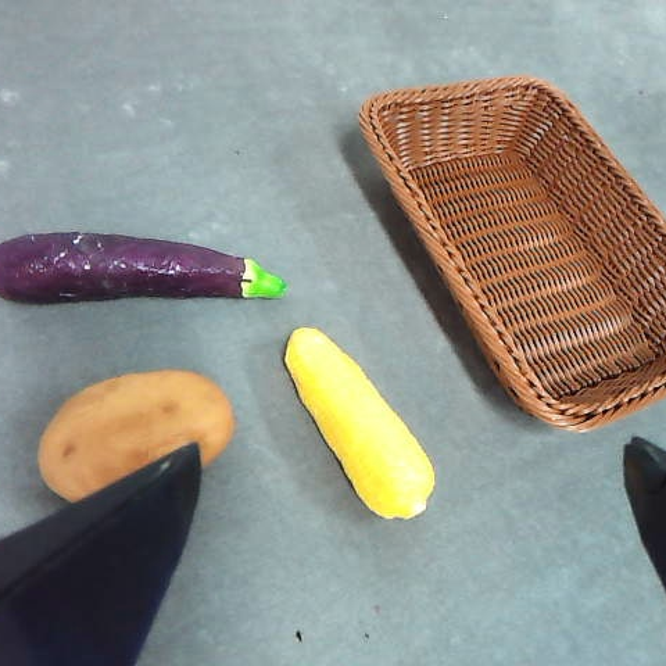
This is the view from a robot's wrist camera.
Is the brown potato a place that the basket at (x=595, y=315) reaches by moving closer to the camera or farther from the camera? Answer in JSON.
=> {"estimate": "closer"}
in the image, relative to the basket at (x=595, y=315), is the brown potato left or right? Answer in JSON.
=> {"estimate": "left"}
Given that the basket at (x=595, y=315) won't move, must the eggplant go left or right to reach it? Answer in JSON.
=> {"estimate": "right"}
